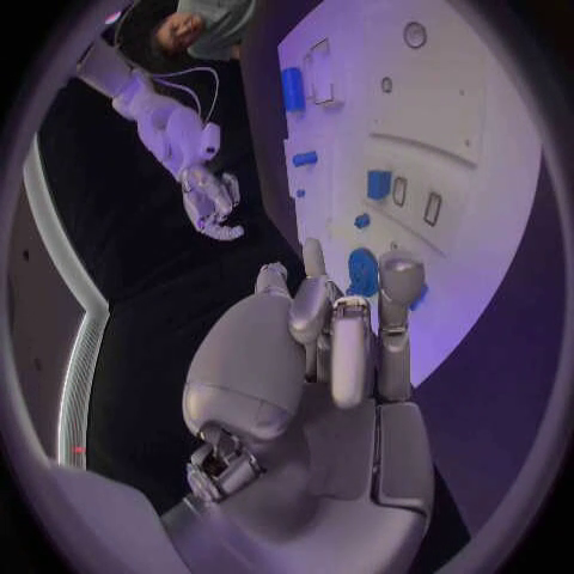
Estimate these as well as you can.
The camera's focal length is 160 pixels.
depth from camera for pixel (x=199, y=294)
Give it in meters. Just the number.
0.995
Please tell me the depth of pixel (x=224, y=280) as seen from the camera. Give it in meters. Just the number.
1.061
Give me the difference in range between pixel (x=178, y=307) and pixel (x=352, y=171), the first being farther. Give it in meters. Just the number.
0.749
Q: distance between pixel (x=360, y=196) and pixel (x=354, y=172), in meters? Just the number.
0.026
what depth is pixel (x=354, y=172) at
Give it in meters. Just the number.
0.180
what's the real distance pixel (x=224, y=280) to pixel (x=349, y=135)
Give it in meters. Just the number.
1.042
